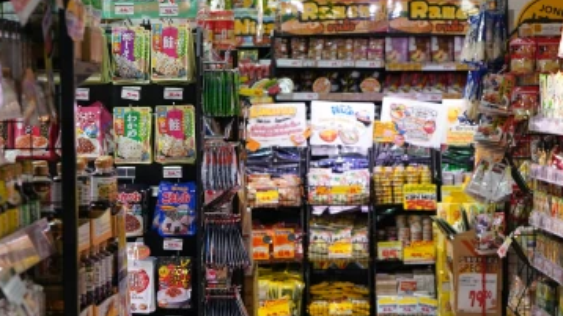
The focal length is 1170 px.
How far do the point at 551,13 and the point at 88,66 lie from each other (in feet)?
15.9

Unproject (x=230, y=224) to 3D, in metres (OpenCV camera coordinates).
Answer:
(-0.25, 0.33, 5.86)

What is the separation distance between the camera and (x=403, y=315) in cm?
994

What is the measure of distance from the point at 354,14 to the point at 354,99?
185cm

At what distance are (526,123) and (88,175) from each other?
15.5ft

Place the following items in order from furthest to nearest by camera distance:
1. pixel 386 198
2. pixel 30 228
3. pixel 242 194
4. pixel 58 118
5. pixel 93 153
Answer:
pixel 386 198 → pixel 242 194 → pixel 93 153 → pixel 58 118 → pixel 30 228

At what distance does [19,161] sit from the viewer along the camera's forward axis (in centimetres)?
335

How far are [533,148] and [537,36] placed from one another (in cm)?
74

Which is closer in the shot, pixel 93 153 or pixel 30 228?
pixel 30 228

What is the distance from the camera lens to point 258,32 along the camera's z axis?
520 inches

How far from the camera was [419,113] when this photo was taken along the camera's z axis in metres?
10.0

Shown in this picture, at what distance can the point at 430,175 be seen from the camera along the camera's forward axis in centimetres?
997

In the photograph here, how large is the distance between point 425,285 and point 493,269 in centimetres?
228

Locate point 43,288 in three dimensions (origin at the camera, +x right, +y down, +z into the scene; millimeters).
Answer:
(-595, 327, 2962)

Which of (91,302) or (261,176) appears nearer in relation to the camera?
(91,302)

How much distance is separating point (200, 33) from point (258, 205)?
461cm

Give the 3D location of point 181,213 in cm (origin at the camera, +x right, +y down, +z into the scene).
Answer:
(-44, 24, 521)

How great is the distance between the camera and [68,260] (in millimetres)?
2907

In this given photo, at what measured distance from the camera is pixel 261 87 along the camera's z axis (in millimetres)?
10627

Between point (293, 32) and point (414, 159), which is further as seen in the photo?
point (293, 32)

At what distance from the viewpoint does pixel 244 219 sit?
26.1 ft

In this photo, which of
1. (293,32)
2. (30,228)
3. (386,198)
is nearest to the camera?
(30,228)

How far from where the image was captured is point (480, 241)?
768 cm
